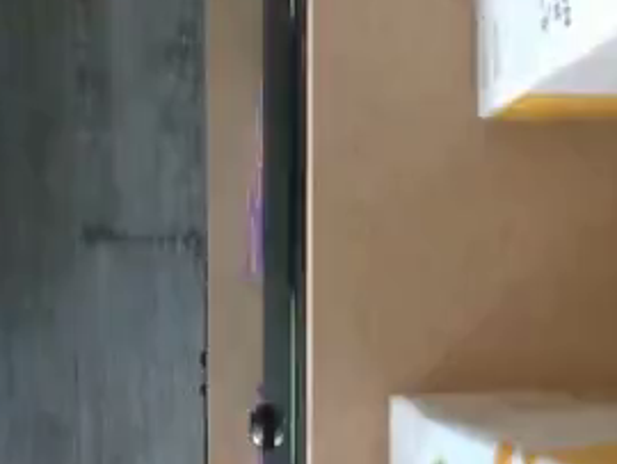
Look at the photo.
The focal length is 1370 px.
Range to pixel (291, 387) (m)?
0.263
Give the depth of pixel (62, 1) relative to the camera. I need it in m.
0.962
Am I right that pixel (444, 309) is closer to the camera than pixel (156, 193), or not?
yes
Which of the two, pixel (378, 398) or pixel (597, 74), is further from the camera?
pixel (378, 398)
What's the depth of pixel (341, 72) in this frame (m)?
0.240
